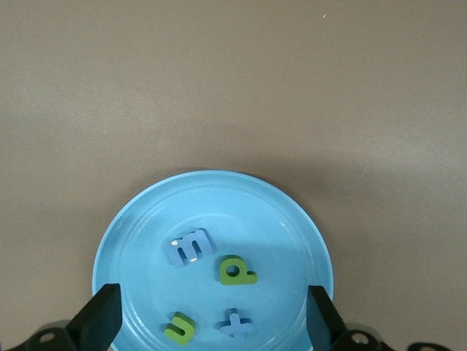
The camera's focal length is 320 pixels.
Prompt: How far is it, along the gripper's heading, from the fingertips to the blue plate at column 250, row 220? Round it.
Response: Approx. 0.11 m.

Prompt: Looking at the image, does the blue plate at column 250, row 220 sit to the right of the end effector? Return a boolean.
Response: True

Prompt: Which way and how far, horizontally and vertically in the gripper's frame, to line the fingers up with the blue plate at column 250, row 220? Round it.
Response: 0.02 m to the right and 0.02 m up.

